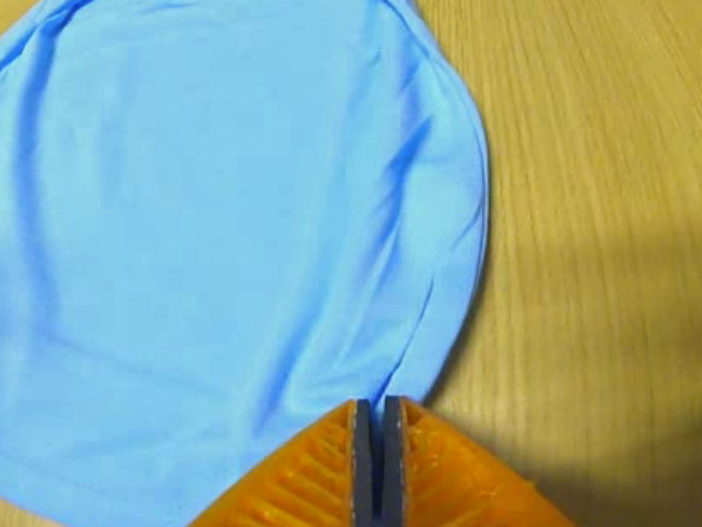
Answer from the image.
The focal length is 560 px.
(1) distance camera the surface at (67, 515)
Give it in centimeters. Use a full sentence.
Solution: Looking through the camera, the surface at (67, 515) is about 15.1 cm away.
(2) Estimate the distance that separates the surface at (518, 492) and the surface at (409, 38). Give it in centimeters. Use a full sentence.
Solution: As the crow flies, the surface at (518, 492) to the surface at (409, 38) is 22.7 cm.
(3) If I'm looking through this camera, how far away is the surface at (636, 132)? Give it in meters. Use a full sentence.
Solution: Looking through the camera, the surface at (636, 132) is about 0.198 m away.
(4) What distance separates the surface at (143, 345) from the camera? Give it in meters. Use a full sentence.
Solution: The distance between the lens and the surface at (143, 345) is 0.184 m.
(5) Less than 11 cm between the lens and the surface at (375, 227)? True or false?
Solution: false
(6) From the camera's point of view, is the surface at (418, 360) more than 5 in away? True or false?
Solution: true
